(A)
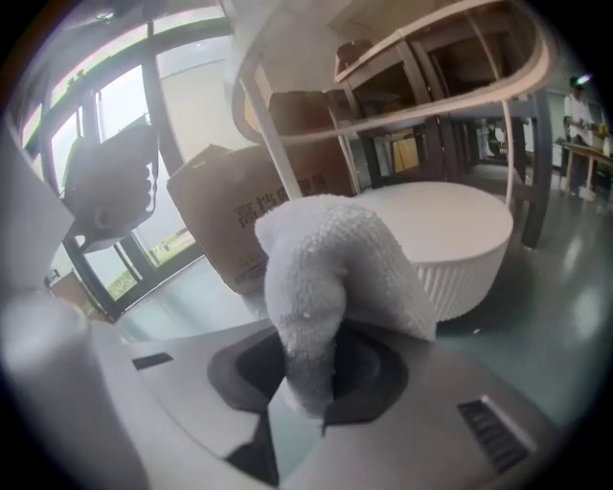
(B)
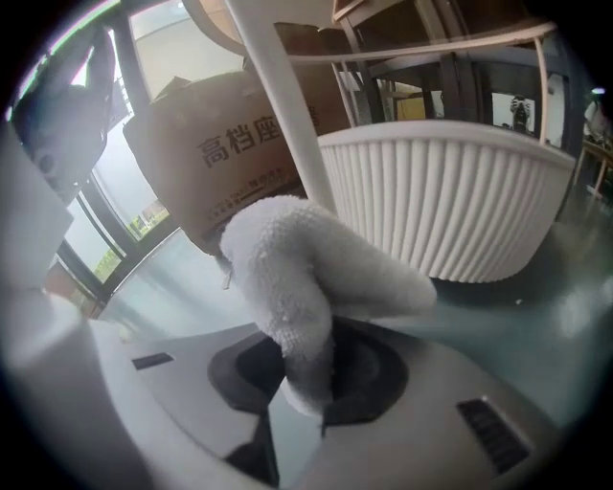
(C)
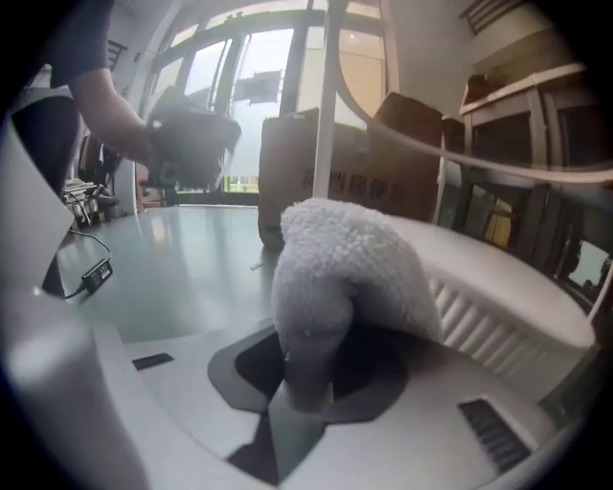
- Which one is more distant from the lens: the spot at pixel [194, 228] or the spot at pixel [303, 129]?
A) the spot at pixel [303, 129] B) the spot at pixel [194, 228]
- B
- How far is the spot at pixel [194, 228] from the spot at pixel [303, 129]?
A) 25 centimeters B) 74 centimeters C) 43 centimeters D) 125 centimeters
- B
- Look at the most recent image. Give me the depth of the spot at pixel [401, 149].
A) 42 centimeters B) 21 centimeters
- A
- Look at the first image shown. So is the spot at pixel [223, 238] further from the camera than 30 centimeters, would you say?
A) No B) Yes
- B
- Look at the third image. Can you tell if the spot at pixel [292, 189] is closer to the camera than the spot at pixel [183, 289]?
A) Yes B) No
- B
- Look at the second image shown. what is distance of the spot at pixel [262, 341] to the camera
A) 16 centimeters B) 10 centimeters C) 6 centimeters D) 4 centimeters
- C
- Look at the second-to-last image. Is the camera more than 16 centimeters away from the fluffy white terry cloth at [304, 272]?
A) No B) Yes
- A
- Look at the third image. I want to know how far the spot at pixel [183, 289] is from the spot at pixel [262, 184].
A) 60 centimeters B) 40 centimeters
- B
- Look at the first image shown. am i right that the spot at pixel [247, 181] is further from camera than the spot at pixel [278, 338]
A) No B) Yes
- B
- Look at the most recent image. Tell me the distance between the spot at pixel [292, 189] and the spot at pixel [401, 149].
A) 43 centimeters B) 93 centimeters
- A
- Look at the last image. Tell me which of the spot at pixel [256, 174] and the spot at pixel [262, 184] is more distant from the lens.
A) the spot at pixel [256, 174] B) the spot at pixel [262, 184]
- A
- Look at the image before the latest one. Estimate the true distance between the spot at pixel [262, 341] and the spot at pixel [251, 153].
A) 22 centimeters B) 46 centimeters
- B
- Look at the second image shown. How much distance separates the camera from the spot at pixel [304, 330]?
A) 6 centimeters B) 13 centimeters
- A
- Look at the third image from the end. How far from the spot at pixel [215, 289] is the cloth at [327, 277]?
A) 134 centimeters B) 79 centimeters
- B
